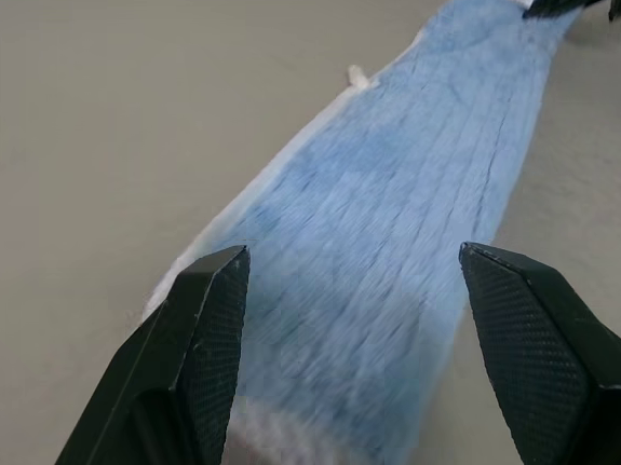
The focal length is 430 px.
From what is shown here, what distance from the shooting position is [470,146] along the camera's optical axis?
19.8 centimetres

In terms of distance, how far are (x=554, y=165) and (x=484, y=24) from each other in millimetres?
122

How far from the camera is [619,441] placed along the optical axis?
0.195 feet

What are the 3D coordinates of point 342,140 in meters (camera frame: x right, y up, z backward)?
(0.014, 0.039, -0.180)

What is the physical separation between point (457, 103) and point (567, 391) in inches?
7.06

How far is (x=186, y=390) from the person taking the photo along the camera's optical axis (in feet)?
0.206

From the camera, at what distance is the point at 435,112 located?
0.204 metres

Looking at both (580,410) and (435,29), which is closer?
(580,410)

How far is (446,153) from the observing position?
0.189m

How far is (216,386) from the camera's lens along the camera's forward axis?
75 mm

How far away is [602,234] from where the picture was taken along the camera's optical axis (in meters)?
0.201

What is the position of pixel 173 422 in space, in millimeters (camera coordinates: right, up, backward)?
(-20, -28, -62)

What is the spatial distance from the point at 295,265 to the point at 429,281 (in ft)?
0.141

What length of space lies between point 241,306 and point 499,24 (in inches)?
11.24

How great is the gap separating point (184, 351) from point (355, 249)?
8.2cm

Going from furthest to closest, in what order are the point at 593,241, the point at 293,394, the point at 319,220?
the point at 593,241 > the point at 319,220 > the point at 293,394

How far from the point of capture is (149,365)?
0.063 m

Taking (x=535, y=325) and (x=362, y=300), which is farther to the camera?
(x=362, y=300)

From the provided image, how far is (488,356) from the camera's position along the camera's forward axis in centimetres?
9.0

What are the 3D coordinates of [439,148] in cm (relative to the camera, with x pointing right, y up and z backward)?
(5.7, 3.8, -18.8)

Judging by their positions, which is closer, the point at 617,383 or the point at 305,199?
the point at 617,383

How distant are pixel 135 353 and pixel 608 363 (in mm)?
70

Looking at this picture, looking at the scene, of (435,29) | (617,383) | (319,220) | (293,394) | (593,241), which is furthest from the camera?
(435,29)
